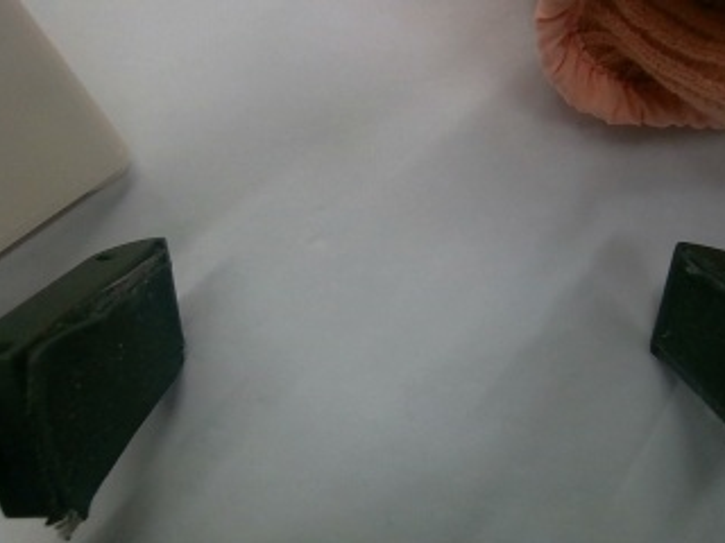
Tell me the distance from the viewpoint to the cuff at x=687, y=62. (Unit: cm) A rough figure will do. Roughly 9cm.
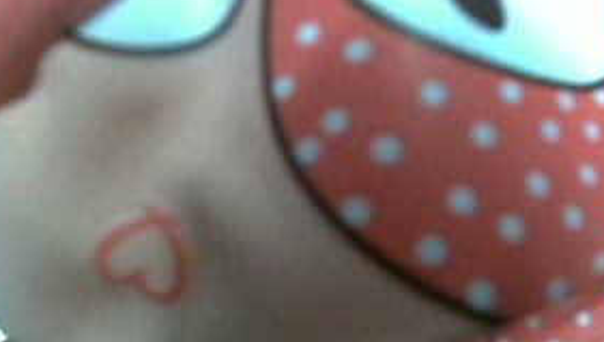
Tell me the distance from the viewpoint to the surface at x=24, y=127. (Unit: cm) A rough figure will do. Roughly 6cm.
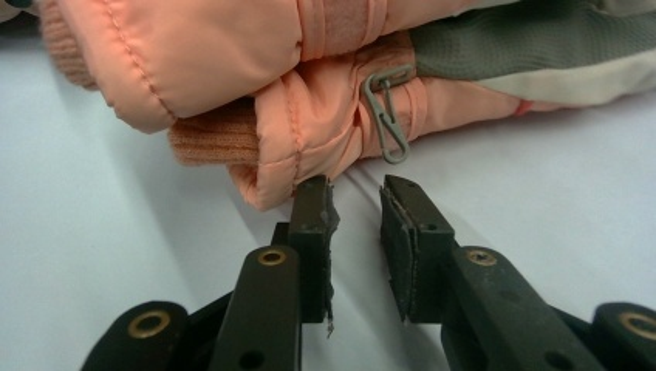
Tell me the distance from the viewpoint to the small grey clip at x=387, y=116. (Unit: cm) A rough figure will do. Roughly 12cm.
